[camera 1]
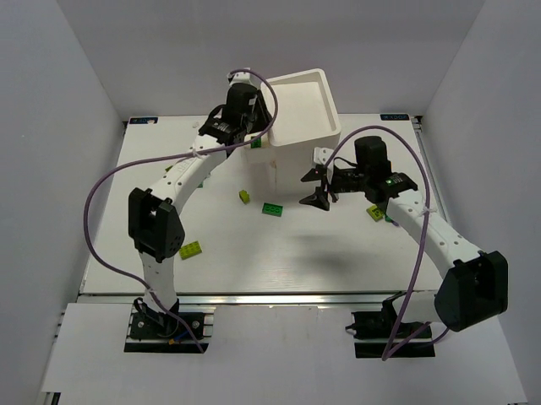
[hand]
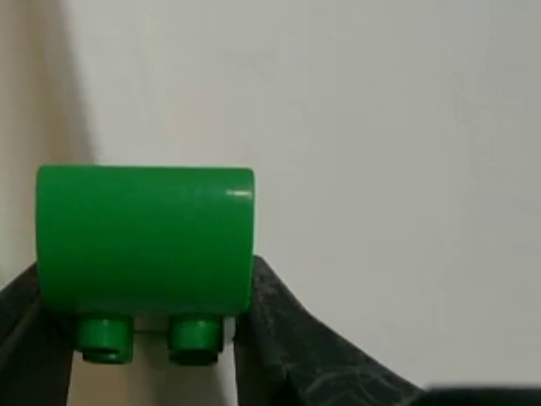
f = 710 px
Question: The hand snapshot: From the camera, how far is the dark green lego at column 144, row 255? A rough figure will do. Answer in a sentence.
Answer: The depth of the dark green lego at column 144, row 255 is 10 cm.

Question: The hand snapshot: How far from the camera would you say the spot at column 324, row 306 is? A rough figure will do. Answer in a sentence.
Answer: Looking through the camera, the spot at column 324, row 306 is about 18 cm away.

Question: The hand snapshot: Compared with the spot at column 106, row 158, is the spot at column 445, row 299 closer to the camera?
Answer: no

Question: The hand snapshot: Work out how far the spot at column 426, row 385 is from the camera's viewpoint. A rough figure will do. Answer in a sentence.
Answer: Looking through the camera, the spot at column 426, row 385 is about 19 cm away.

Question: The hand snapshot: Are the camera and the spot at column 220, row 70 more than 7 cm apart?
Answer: yes

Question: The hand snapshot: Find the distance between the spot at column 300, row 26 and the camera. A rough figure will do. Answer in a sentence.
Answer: The estimated depth of the spot at column 300, row 26 from the camera is 19 cm.

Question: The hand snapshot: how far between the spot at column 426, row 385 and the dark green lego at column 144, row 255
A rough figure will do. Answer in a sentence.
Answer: A string stretched from the spot at column 426, row 385 to the dark green lego at column 144, row 255 would measure 11 cm.

